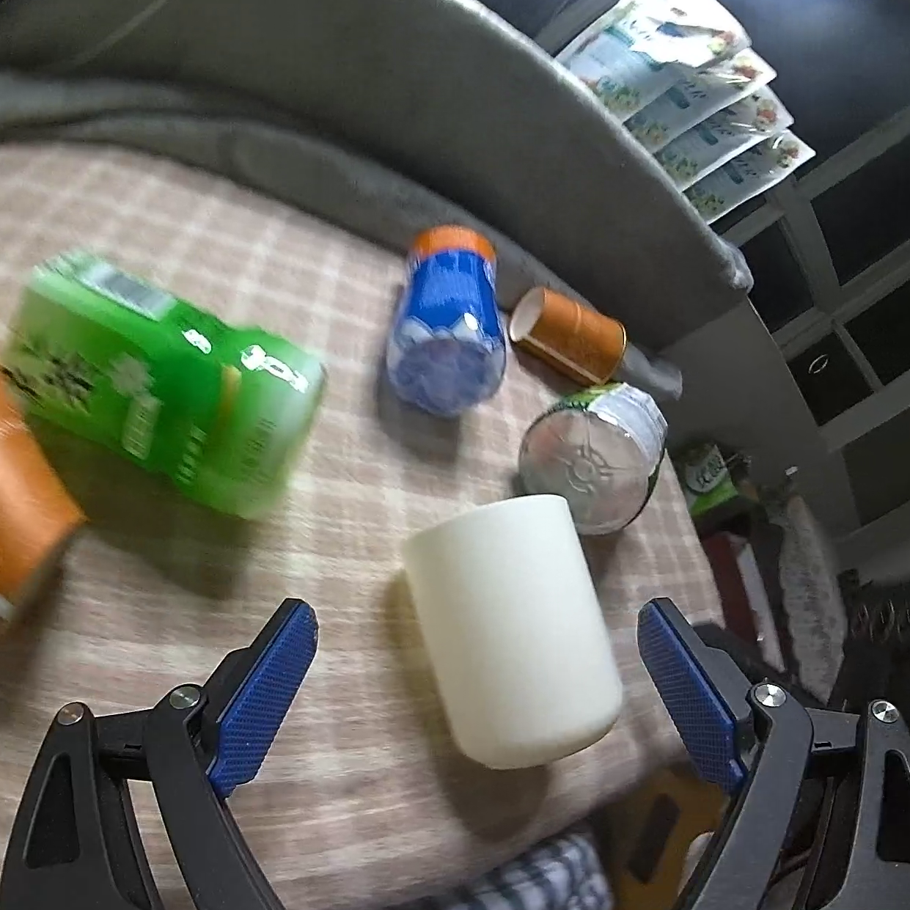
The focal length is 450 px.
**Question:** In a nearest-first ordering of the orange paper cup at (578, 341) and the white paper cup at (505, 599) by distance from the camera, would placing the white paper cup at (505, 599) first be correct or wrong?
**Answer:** Correct.

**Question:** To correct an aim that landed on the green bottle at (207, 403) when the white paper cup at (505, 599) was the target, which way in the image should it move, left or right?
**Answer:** Right.

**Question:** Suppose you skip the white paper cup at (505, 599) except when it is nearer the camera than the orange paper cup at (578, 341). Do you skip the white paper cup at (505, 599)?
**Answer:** No.

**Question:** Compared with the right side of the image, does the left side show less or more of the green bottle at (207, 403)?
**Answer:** More.

